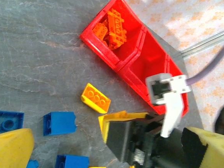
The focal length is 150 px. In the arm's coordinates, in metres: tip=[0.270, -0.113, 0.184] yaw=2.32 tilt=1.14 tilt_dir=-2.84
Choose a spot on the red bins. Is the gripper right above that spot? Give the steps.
Red bins: pixel (135, 69)
Going straight down, the gripper lands at: (21, 150)
Gap right in the image ≈ 0.268 m
Gap up in the image ≈ 0.238 m
Image right, in the arm's axes = (cos(yaw), sin(yaw)) = (cos(2.32), sin(2.32)) = (-0.681, 0.732)
Image up, in the arm's axes = (-sin(yaw), cos(yaw)) = (-0.732, -0.681)
Move = gap right · image right + gap up · image up = 0.268 · (-0.681, 0.732) + 0.238 · (-0.732, -0.681) = (-0.357, 0.034) m
Target = tip + move = (0.270, -0.113) + (-0.357, 0.034) = (-0.087, -0.079) m
Length of the move = √((-0.357)² + 0.034²) = 0.359 m
Lined up (within 0.02 m)? 0.359 ≥ 0.02, so no
